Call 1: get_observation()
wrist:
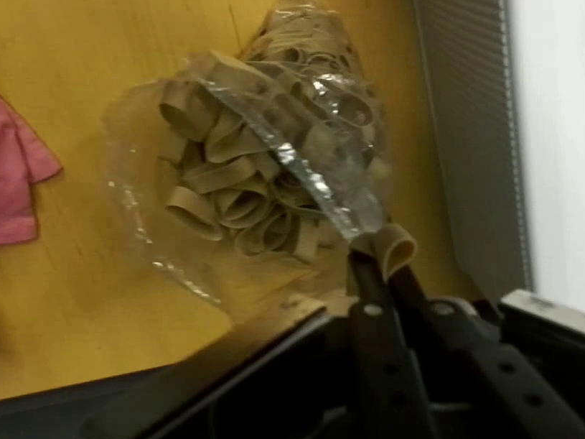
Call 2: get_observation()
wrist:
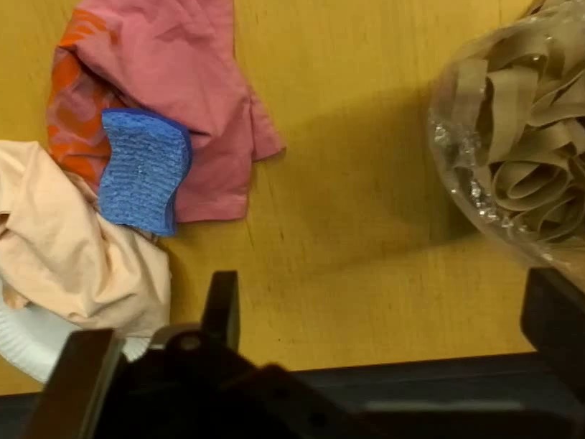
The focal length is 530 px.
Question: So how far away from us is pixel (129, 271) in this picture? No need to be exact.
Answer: 47 cm

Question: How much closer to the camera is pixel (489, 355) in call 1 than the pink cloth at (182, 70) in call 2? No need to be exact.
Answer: 31 cm

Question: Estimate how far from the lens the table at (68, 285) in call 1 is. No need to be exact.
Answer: 53 cm

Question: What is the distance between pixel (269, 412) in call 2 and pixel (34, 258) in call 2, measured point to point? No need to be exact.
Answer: 45 cm

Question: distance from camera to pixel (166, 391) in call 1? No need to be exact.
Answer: 9 cm

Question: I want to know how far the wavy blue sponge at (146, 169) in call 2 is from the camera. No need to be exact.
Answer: 41 cm

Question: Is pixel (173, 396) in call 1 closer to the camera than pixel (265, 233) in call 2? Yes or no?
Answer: yes

